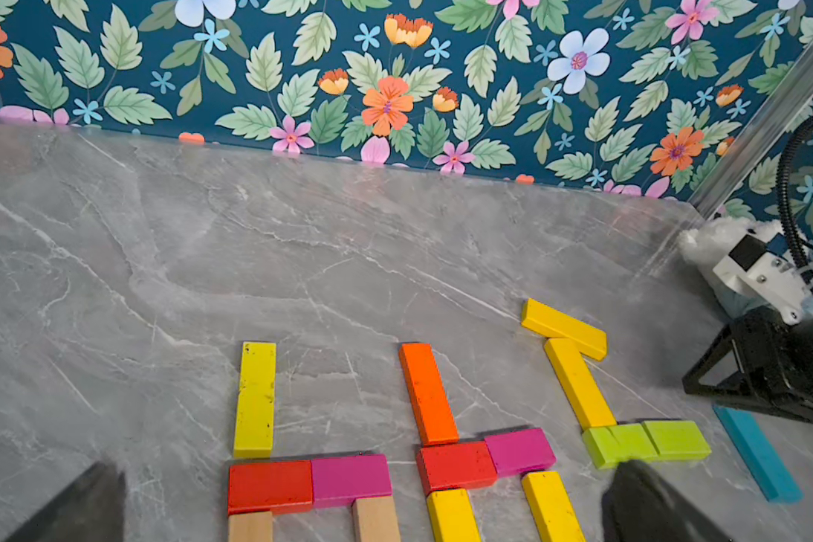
Relative to the gripper, the orange block at (418, 359) is on the right.
Looking down the gripper's axis, the fingertips are behind the orange block at (418, 359) by 294 millimeters.
To bring the tool in line with the pink block at (353, 476), nudge it left.
To be in line with the red block at (264, 486), the fingertips should slide 81 millimeters to the left.
Looking down the gripper's axis, the fingertips are behind the red block at (264, 486) by 171 millimeters.
The along-axis distance from the fingertips to the pink block at (353, 476) works out to 188 millimeters.
